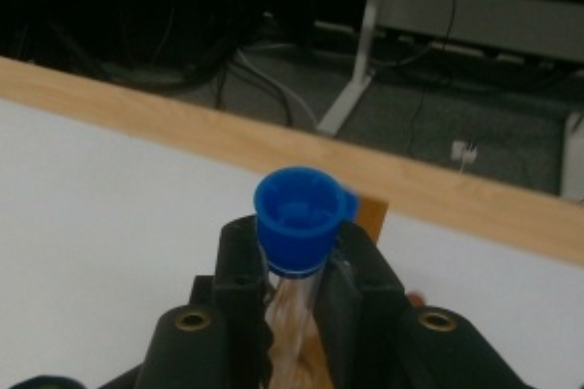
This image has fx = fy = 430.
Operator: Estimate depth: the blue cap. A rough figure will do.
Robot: ~4 inches
